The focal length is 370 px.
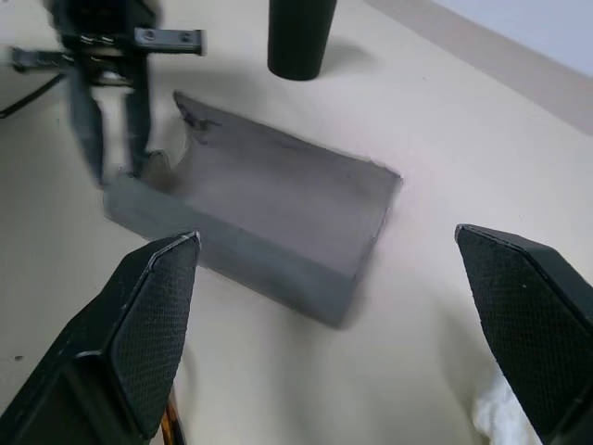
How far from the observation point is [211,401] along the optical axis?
0.165m

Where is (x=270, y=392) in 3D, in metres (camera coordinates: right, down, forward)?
(-0.010, 0.080, 0.171)

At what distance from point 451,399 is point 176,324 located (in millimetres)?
156

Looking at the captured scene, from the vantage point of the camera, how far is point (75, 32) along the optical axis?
20.7cm

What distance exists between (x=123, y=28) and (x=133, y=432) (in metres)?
0.225

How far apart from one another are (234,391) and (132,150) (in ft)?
0.535

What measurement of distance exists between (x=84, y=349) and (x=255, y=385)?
131 mm

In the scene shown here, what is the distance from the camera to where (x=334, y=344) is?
0.628 ft

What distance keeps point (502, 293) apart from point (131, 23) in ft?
0.785

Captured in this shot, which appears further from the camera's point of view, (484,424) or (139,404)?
(484,424)

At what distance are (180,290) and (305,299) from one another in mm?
122

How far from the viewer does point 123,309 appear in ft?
0.205

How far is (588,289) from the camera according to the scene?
65 millimetres

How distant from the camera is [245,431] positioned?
0.519 ft

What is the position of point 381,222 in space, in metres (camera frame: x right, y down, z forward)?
(0.063, 0.000, 0.255)

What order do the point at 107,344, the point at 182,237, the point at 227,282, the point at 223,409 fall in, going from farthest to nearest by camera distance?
the point at 227,282
the point at 223,409
the point at 182,237
the point at 107,344

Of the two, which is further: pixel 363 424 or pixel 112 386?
pixel 363 424

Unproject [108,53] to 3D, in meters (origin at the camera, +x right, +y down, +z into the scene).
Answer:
(-0.109, -0.101, 0.217)

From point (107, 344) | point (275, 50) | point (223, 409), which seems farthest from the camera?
point (275, 50)

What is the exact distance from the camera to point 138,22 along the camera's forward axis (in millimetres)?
222

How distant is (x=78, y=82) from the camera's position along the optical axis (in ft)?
0.716

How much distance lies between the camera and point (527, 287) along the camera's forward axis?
0.072 m

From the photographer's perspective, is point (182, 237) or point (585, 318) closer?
point (585, 318)
